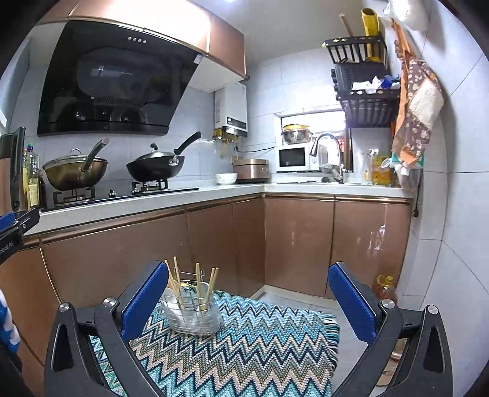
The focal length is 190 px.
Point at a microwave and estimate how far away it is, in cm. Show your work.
Pixel: (294, 157)
Edge pixels: (297, 143), (298, 171)
Span in the image = sqrt((298 - 297)^2 + (171 - 143)^2) = 28 px
Actual span: about 24.2 cm
Depth = focal length * actual span / span in the image = 190 * 24.2 / 28 = 164.2 cm
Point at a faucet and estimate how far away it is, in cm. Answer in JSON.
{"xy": [338, 178], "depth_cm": 121.8}
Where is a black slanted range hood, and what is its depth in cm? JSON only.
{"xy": [112, 78], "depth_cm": 53.1}
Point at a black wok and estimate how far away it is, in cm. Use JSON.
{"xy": [155, 165], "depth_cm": 76.6}
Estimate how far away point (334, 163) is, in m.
1.40
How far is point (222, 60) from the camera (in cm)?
96.8
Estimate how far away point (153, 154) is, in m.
0.77
